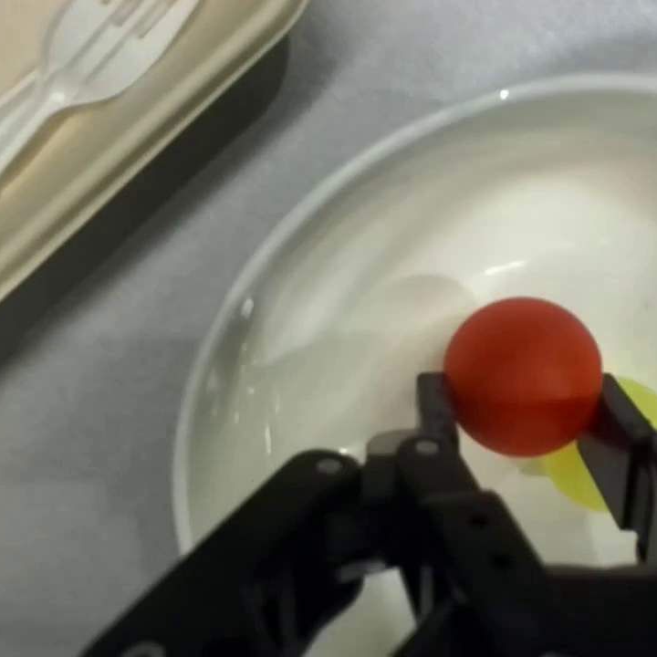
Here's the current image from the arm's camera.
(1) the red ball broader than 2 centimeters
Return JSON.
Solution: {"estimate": true}
